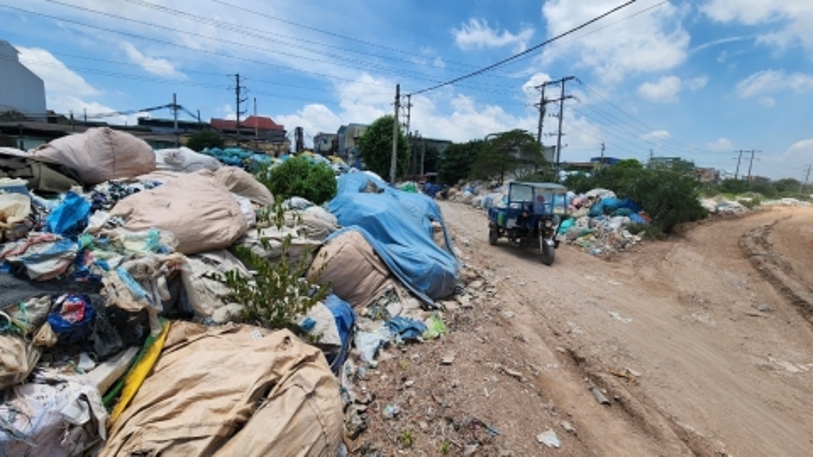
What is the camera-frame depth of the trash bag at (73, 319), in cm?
214.6
